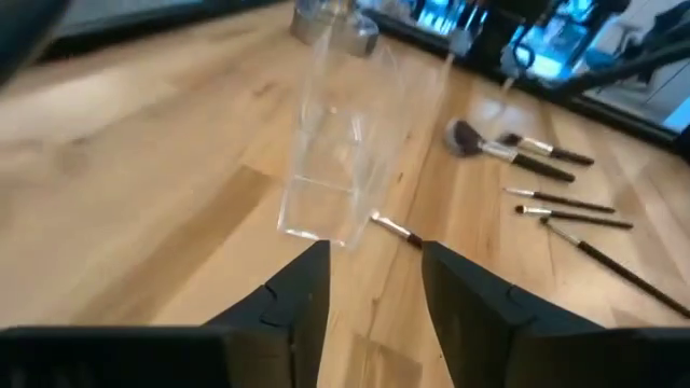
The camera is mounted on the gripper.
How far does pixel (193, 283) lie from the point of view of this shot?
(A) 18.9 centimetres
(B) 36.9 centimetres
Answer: (A) 18.9 centimetres
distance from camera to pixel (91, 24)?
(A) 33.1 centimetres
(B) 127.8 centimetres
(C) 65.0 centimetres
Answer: (A) 33.1 centimetres
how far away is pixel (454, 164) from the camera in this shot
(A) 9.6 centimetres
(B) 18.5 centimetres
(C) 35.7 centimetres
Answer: (C) 35.7 centimetres
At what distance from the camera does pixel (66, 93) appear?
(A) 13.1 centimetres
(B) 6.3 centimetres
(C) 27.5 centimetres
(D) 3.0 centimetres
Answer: (C) 27.5 centimetres
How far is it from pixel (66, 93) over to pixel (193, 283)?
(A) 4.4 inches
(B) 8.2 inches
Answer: (B) 8.2 inches
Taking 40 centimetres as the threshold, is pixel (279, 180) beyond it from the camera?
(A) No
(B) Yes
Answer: (A) No
